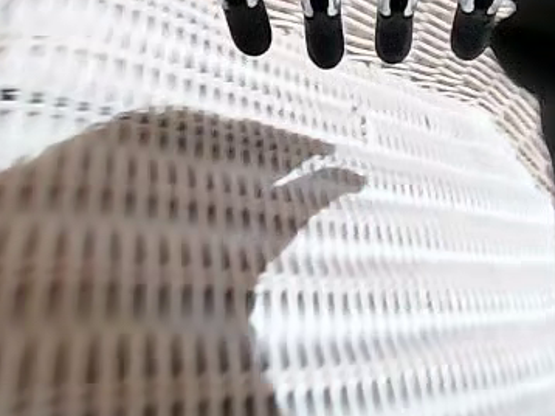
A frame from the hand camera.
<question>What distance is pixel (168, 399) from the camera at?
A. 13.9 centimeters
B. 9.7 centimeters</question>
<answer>A</answer>
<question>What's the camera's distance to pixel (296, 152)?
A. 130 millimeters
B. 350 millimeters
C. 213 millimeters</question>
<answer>C</answer>
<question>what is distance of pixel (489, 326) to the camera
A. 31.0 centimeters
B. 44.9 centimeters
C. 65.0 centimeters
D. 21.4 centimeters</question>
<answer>D</answer>
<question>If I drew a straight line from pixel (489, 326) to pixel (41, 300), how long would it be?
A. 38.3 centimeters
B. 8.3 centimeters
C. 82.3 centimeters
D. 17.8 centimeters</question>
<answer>D</answer>
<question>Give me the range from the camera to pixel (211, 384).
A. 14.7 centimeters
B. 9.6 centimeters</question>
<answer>A</answer>
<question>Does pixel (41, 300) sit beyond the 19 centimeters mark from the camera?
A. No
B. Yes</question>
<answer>A</answer>
